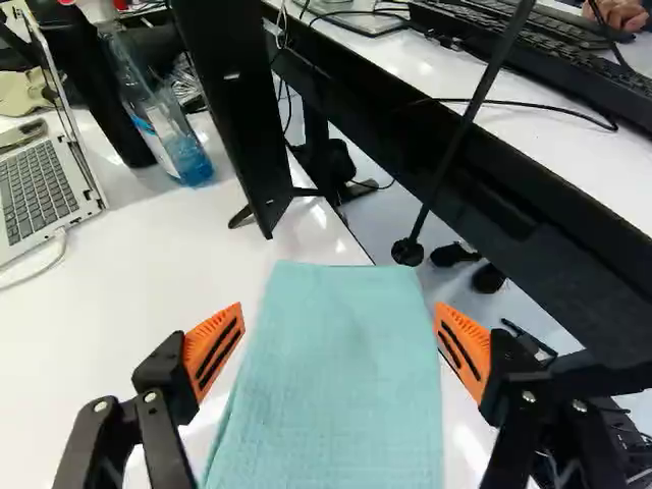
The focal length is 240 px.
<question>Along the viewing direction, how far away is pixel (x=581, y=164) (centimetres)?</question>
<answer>19 centimetres.</answer>
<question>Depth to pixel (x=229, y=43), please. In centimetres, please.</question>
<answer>About 16 centimetres from the camera.</answer>
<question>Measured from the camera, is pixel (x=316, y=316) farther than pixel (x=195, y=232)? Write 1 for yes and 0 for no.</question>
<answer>0</answer>
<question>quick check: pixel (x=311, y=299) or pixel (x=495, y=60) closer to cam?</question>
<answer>Pixel (x=495, y=60), I think.</answer>
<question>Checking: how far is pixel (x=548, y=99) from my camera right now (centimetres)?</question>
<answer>It's 24 centimetres away.</answer>
